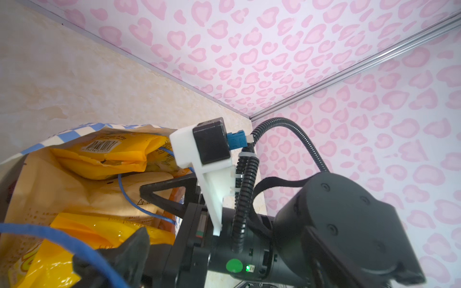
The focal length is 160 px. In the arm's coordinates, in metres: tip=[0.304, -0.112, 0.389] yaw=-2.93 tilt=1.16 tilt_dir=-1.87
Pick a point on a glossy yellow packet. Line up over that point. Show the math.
Glossy yellow packet: pixel (103, 232)
Going straight down, the gripper lands at: (181, 236)
Gap right in the picture ~ -0.021 m
Gap up in the picture ~ 0.003 m
Picture right, in the arm's axes = (cos(yaw), sin(yaw)) = (cos(-2.93), sin(-2.93)) = (-0.978, -0.210)
Picture up, in the arm's axes = (-sin(yaw), cos(yaw)) = (0.210, -0.978)
Move = gap right * picture right + gap up * picture up = -0.021 * (-0.978, -0.210) + 0.003 * (0.210, -0.978) = (0.021, 0.001) m
Goal = tip + move = (0.304, -0.112) + (0.021, 0.001) = (0.325, -0.111) m
Distance to move = sqrt(0.021**2 + 0.001**2) = 0.021 m
Lined up to begin with (within 0.02 m)? 0.021 >= 0.02, so no
